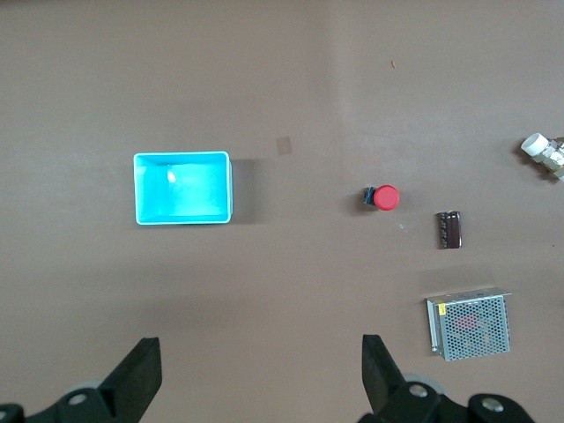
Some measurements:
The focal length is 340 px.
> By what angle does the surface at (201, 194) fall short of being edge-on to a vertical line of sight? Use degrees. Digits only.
90
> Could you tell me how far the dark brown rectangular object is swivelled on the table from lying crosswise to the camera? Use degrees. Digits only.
85
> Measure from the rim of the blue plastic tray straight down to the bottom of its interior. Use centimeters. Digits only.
7
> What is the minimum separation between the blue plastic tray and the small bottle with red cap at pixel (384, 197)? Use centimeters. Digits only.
21
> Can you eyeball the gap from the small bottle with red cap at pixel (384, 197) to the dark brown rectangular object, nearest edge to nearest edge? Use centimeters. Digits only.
11
